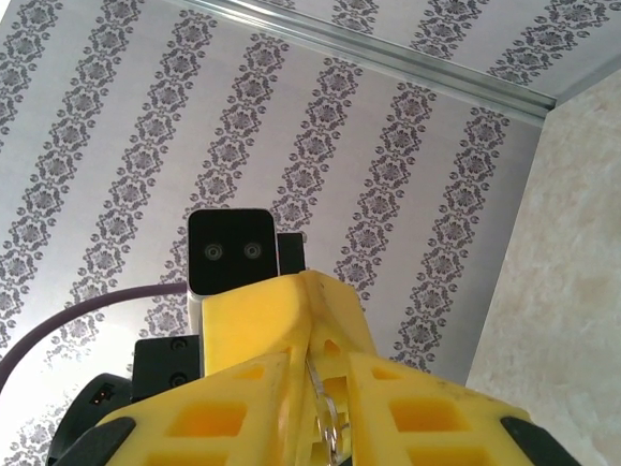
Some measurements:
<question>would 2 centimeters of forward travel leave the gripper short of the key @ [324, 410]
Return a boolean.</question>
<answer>False</answer>
